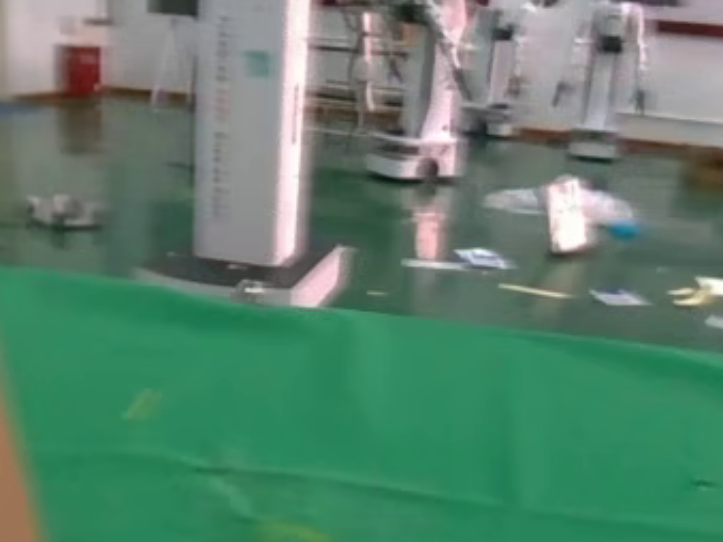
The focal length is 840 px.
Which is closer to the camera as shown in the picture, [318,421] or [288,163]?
[318,421]

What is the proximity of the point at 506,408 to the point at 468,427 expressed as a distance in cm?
5.4

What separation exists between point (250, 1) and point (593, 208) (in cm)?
270.0

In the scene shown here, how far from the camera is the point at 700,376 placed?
0.760 m

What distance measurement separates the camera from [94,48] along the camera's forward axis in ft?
20.468

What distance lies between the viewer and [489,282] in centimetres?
345.5

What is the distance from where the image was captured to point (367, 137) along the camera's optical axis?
17.512ft

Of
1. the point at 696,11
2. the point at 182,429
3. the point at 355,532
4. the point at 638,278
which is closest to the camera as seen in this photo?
the point at 355,532

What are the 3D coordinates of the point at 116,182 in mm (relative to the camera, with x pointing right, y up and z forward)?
(-1272, 456, 4386)

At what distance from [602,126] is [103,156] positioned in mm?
3246

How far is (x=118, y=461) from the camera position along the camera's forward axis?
54.0 centimetres

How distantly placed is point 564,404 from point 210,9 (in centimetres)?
224.6

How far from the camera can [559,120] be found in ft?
20.146

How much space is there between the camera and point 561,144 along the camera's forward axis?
597.4 cm

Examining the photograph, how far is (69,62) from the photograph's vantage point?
20.019 feet

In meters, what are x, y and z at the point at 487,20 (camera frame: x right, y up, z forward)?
(0.874, 1.735, 5.906)

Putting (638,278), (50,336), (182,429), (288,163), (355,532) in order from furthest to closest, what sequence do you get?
(638,278)
(288,163)
(50,336)
(182,429)
(355,532)

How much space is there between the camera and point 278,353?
0.738 metres

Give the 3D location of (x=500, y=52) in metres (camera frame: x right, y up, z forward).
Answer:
(0.965, 1.516, 5.909)

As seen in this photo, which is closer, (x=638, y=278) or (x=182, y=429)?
(x=182, y=429)

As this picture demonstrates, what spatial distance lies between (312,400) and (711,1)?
6.054 meters

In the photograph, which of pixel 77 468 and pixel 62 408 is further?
pixel 62 408

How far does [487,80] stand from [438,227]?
2132mm
